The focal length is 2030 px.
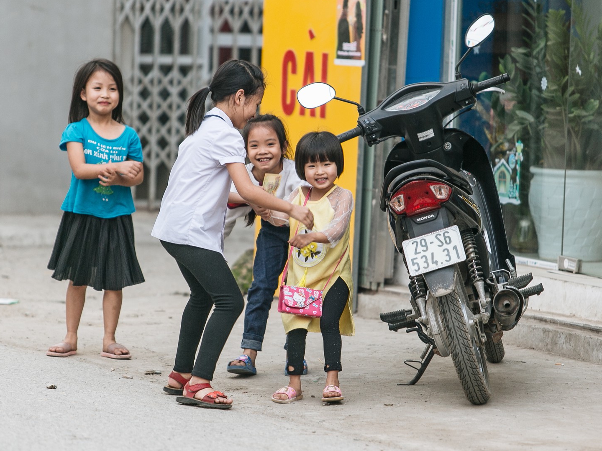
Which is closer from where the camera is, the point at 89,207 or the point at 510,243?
the point at 89,207

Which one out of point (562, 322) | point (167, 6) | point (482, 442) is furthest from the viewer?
point (167, 6)

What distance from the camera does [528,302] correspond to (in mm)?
11643

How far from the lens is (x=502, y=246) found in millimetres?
9985

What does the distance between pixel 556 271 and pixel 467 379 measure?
3.84 m

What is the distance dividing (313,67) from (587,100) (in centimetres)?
215

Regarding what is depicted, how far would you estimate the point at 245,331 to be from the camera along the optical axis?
1075 cm

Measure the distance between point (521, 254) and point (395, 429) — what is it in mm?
4851

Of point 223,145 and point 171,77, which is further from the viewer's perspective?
point 171,77

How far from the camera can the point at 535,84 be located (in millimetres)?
13189

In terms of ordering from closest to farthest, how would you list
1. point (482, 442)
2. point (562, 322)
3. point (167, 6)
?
point (482, 442) → point (562, 322) → point (167, 6)

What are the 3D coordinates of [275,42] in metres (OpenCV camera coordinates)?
(-0.18, -1.30, 14.34)

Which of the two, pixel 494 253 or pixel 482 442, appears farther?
pixel 494 253

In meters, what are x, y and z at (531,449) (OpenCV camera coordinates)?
(0.91, 0.88, 7.97)

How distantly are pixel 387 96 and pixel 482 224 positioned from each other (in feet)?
13.1

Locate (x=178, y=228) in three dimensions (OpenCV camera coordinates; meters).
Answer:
(-0.55, 0.01, 9.12)

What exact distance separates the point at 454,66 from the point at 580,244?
1700 mm

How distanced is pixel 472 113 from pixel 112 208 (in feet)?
11.3

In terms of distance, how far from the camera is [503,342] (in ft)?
39.8

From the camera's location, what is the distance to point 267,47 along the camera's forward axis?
569 inches

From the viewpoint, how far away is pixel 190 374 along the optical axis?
32.0 ft

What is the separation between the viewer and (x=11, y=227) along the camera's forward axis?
65.6 feet

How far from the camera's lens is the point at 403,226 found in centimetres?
909
